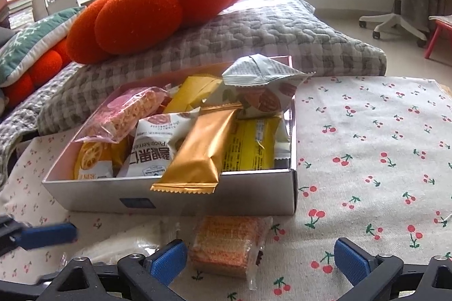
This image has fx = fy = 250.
Edge to edge, how wide is the orange wafer packet at (x=232, y=245) in centimeters?
4.3

What's the distance between the grey checked pillow at (x=261, y=37) and the gold packet at (x=200, y=153) in centimeters?
24.6

Which sits closer to the camera, the grey checked pillow at (x=261, y=37) or the grey box at (x=227, y=193), in this frame?
grey box

I'm wondering how far the grey box at (x=227, y=193) is from the orange wafer packet at (x=232, y=245). (in centimeters)
3.6

